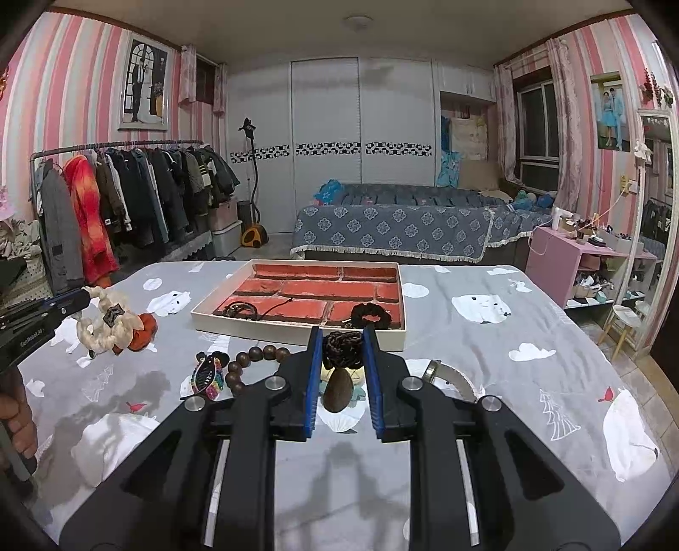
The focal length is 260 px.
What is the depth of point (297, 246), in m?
1.658
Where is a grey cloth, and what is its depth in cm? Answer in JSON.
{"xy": [343, 488], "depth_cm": 16.2}
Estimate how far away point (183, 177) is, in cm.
182.0
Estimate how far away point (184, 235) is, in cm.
213.2
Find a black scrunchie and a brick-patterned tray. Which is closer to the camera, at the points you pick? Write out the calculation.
Black scrunchie: at (371, 308), depth ≈ 41.6 cm
Brick-patterned tray: at (324, 289), depth ≈ 51.4 cm
Depths: 41.6 < 51.4
Closer to the camera: black scrunchie
